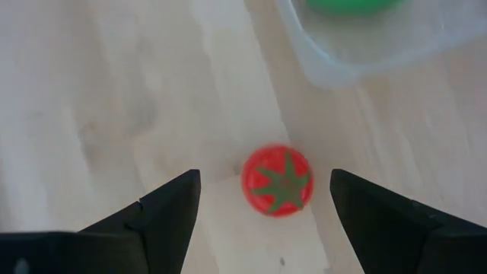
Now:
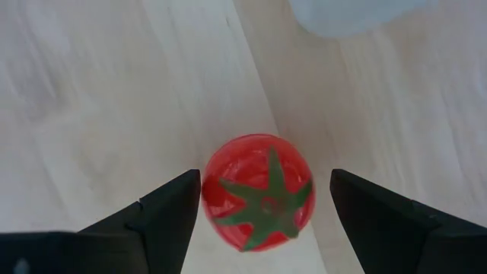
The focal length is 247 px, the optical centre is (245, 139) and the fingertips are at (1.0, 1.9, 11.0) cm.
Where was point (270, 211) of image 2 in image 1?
[285, 189]
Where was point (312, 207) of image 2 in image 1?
[311, 190]
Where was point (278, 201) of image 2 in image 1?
[290, 182]
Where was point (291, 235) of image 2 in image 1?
[298, 206]
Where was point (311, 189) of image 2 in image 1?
[311, 177]
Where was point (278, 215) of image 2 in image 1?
[290, 191]
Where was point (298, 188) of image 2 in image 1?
[302, 175]
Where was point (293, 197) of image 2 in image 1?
[299, 180]
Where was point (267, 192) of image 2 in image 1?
[282, 175]
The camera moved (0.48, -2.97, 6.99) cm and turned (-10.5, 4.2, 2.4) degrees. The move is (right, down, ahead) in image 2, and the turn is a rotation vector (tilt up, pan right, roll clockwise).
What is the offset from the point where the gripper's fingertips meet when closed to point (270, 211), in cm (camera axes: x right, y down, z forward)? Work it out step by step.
In image 1: (285, 189)
Lens distortion: small
With the camera's turn undone = (285, 189) rotated by (10.5, -4.2, -2.4) degrees = (267, 142)
Parallax in y = 142 - 211 = -69 px
Pixels from centre = 142 - 139 = 3 px
Depth = (focal length * move down - pixels from centre * move ahead) / parallax = (247 * (-2.97) - 3 * 6.99) / (-69) = (-733.59 - 20.97) / (-69) = -754.56 / (-69) = 10.9 cm
Right of the camera = (x - centre x) * depth / focal length = (270 - 245) * 10.9 / 247 = 1.1 cm
Down from the camera = (y - centre y) * depth / focal length = (211 - 139) * 10.9 / 247 = 3.2 cm
From the fingertips = (right, down, depth) - fingertips = (1.1, 3.2, 10.9) - (1.0, 1.9, 11.0) = (0.1, 1.3, -0.1) cm
Between the fingers? maybe
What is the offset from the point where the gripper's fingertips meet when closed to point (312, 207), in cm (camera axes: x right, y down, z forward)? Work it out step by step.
In image 1: (311, 190)
Lens distortion: small
With the camera's turn undone = (311, 190) rotated by (10.5, -4.2, -2.4) degrees = (292, 141)
Parallax in y = 141 - 207 = -66 px
Pixels from centre = 141 - 139 = 2 px
Depth = (focal length * move down - pixels from centre * move ahead) / parallax = (247 * (-2.97) - 2 * 6.99) / (-66) = (-733.59 - 13.98) / (-66) = -747.57 / (-66) = 11.3 cm
Right of the camera = (x - centre x) * depth / focal length = (312 - 245) * 11.3 / 247 = 3.1 cm
Down from the camera = (y - centre y) * depth / focal length = (207 - 139) * 11.3 / 247 = 3.1 cm
From the fingertips = (right, down, depth) - fingertips = (3.1, 3.1, 11.3) - (1.0, 1.9, 11.0) = (2.1, 1.2, 0.3) cm
Between the fingers? maybe
